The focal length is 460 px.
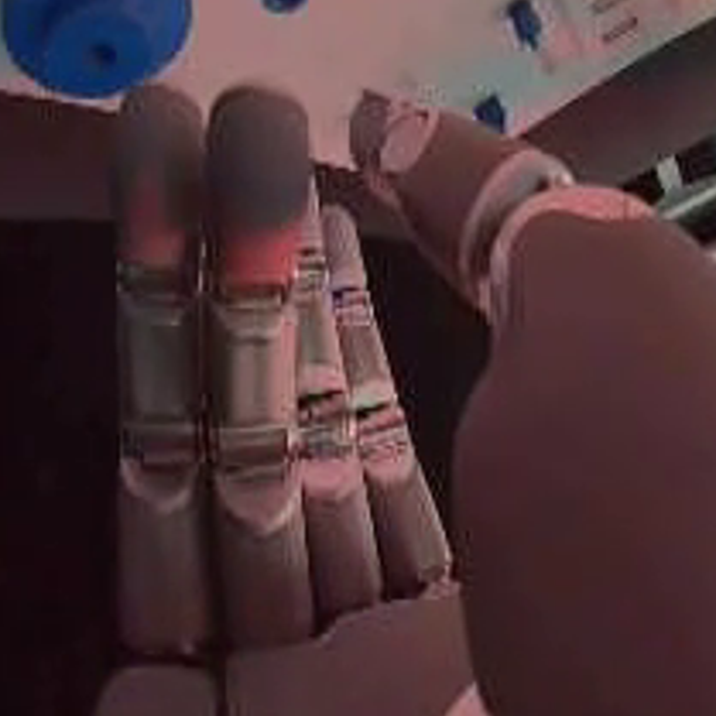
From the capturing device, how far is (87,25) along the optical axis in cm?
11.2

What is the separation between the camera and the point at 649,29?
225 mm

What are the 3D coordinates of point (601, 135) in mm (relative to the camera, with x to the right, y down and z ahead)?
(233, -177, 388)

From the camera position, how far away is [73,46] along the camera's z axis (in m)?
0.116

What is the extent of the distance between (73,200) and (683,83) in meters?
0.476

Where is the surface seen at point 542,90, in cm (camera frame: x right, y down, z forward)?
(12.3, -14.9, 27.9)

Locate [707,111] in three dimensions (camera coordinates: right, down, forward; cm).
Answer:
(39.3, -23.1, 39.7)

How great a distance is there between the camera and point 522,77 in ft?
0.843

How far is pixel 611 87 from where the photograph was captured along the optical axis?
0.297 m

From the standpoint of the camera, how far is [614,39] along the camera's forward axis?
22.7 cm

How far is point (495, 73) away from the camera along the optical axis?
0.807ft

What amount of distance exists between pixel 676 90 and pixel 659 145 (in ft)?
0.519

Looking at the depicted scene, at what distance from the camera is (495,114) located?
267mm

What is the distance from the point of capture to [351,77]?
0.697ft
